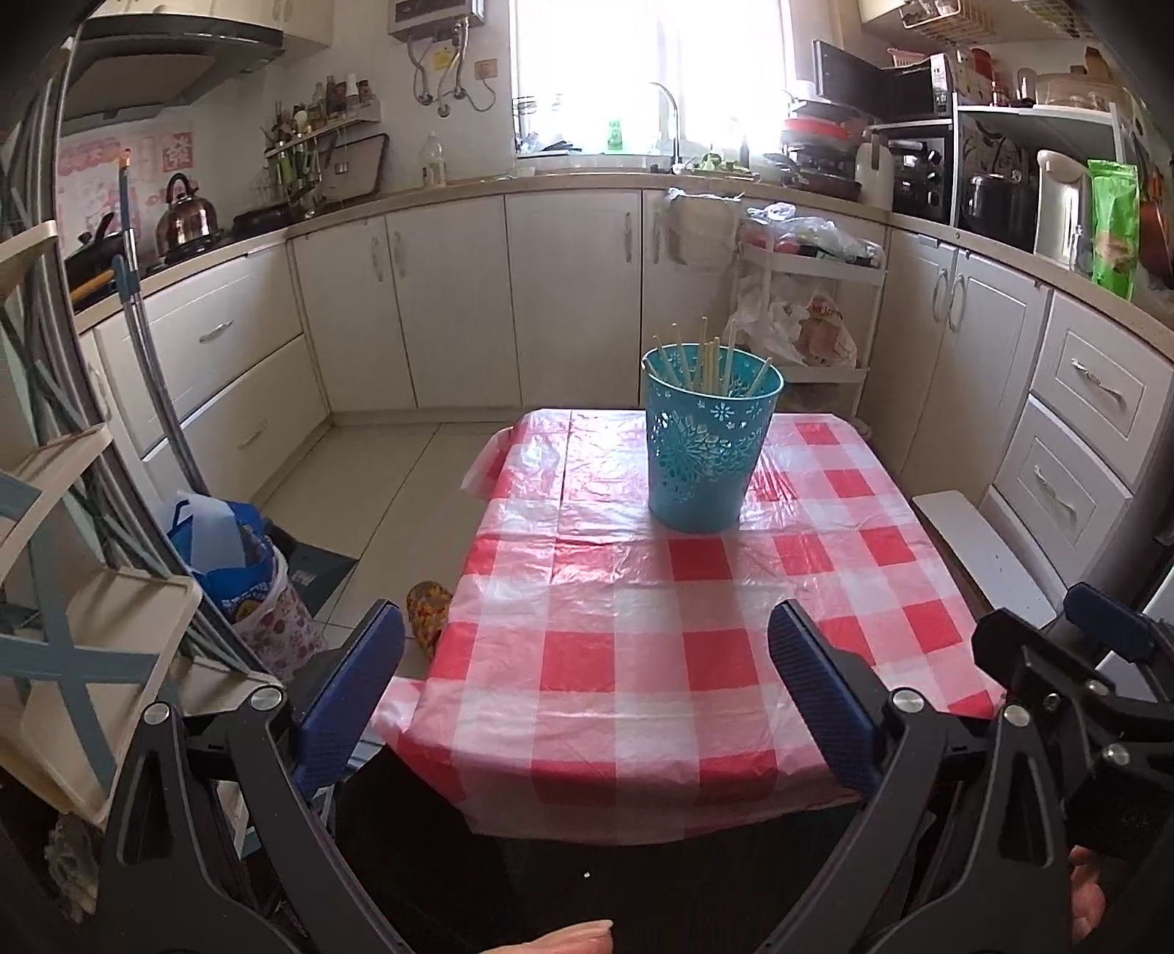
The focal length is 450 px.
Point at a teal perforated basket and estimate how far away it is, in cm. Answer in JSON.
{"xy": [706, 448], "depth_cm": 37.9}
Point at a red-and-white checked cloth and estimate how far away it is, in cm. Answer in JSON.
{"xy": [624, 646], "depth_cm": 33.9}
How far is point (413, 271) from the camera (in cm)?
118.3
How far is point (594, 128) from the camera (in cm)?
135.6
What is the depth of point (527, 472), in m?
0.534
